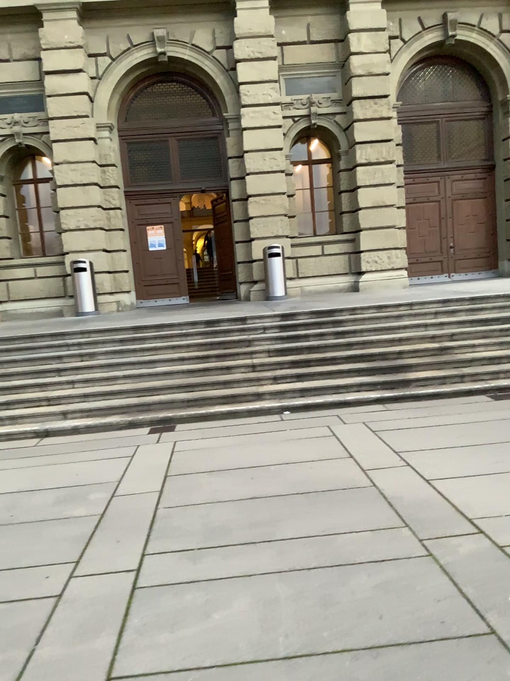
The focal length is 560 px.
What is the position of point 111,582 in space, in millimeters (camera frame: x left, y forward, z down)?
(798, 3166, 1398)

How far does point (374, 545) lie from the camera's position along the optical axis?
133 inches

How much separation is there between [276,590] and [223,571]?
14.7 inches

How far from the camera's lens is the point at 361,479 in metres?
4.47

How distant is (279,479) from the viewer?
461cm

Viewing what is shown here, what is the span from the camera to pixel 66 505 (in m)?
4.36

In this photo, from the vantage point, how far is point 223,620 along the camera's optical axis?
2.73 meters

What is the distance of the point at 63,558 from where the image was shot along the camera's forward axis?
351cm

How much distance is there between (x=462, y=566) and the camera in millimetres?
3053

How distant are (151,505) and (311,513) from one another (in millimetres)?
1219

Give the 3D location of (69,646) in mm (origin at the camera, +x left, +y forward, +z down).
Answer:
(863, 2635, 1462)

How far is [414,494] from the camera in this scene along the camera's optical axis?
408 cm

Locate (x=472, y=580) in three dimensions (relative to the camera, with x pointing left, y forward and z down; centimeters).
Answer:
(-113, 291, 127)

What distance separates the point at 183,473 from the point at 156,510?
754 millimetres

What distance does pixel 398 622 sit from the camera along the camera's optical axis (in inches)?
103
